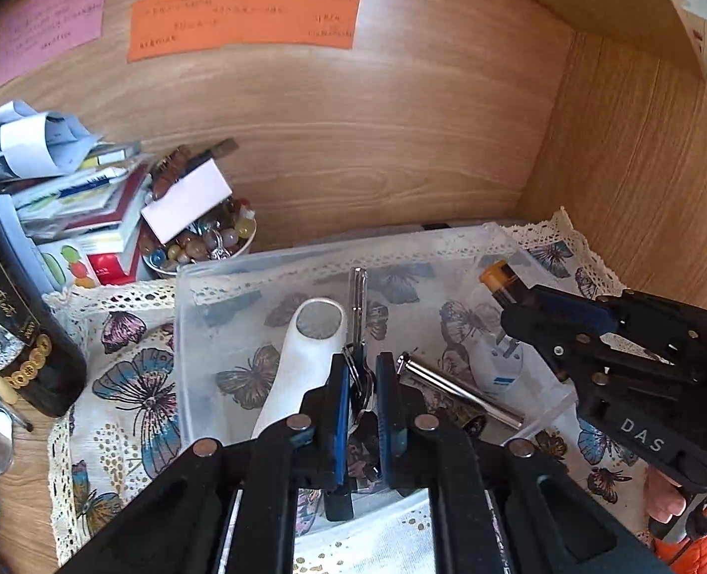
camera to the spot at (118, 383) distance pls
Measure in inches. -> Around 6.3 in
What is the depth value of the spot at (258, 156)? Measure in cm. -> Around 27.0 cm
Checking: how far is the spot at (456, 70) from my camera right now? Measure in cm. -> Around 26.2 cm
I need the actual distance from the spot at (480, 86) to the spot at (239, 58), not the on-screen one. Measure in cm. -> Around 26.7 cm
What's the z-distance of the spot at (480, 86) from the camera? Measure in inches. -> Around 11.1 in
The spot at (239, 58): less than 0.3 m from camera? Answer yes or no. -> Yes
